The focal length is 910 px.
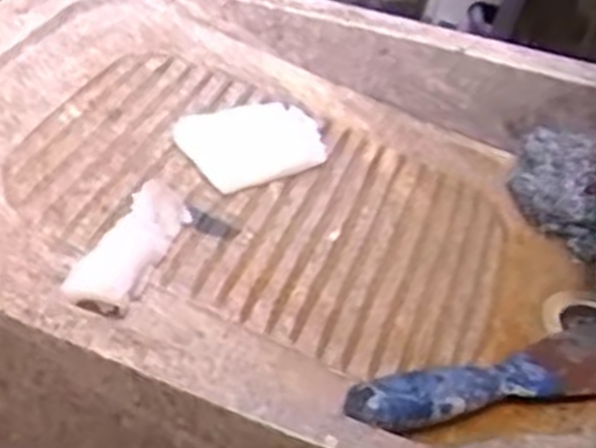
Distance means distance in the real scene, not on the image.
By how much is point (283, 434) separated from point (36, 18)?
1.163 ft

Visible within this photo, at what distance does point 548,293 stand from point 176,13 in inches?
13.09

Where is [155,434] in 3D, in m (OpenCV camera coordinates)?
(-0.068, 0.100, 0.429)

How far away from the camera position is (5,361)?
43.3 cm

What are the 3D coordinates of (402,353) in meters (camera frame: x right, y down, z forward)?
(0.056, 0.070, 0.489)

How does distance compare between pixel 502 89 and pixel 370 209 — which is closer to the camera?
pixel 370 209

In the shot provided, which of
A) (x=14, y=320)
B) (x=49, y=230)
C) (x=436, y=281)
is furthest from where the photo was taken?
(x=436, y=281)

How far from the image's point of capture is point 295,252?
0.52 m

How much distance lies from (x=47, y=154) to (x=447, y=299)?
0.25 meters

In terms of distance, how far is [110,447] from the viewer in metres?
0.45

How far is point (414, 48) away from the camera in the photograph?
633 millimetres

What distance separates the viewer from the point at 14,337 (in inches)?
16.58

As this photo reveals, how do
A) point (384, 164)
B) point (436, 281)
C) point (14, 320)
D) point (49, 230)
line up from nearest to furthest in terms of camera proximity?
point (14, 320) < point (49, 230) < point (436, 281) < point (384, 164)

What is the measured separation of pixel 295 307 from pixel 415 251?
0.316 ft

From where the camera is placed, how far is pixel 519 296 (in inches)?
21.43

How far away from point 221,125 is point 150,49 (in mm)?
104

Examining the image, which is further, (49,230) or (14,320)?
(49,230)

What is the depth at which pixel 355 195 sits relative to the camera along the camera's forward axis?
575 mm

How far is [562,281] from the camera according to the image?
0.56 metres

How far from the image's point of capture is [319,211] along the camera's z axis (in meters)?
0.55

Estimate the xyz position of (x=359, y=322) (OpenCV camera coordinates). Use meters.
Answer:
(0.034, 0.054, 0.495)

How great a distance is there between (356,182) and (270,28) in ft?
0.49

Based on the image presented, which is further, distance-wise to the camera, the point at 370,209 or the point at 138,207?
the point at 370,209
